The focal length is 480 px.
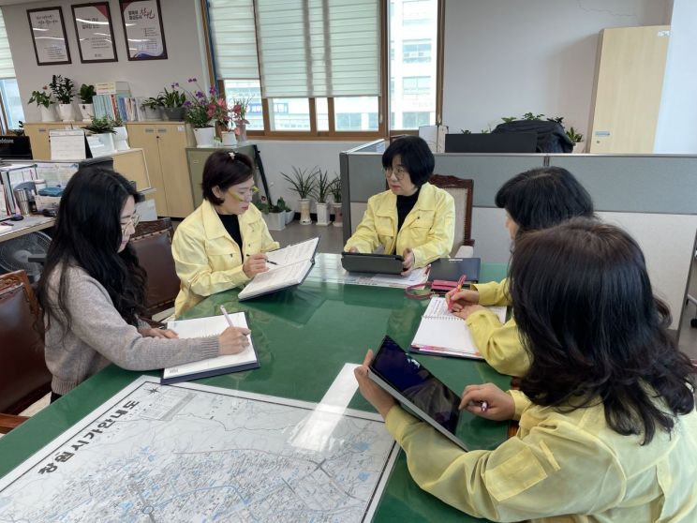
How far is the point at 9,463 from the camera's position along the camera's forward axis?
2.90ft

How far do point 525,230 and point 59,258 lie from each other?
1260 millimetres

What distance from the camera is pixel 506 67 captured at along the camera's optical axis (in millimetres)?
4552

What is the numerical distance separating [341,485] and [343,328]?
593mm

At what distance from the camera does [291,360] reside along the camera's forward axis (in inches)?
47.3

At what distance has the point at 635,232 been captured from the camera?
261cm

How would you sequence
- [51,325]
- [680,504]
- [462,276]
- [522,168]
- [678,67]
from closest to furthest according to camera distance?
[680,504], [51,325], [462,276], [522,168], [678,67]

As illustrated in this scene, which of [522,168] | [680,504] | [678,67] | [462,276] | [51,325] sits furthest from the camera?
[678,67]

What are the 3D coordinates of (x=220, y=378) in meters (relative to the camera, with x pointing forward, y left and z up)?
(1.13, 0.31, -0.28)

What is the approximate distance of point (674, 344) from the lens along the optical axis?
2.39 ft

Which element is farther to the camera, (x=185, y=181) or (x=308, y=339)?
(x=185, y=181)

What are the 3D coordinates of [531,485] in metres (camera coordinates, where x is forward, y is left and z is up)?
(0.68, -0.26, -0.32)

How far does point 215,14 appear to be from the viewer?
5.38 metres

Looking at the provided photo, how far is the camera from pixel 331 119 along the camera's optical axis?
539cm

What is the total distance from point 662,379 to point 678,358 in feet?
0.19

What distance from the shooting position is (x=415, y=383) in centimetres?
90

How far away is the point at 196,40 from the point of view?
542cm

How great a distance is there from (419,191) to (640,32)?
3.08m

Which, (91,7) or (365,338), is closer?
(365,338)

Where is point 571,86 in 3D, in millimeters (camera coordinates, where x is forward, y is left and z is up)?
(4428, -2080, 1626)

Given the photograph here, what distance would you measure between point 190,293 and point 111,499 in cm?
101

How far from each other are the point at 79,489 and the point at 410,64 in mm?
4914

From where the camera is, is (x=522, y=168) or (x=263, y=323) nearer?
(x=263, y=323)
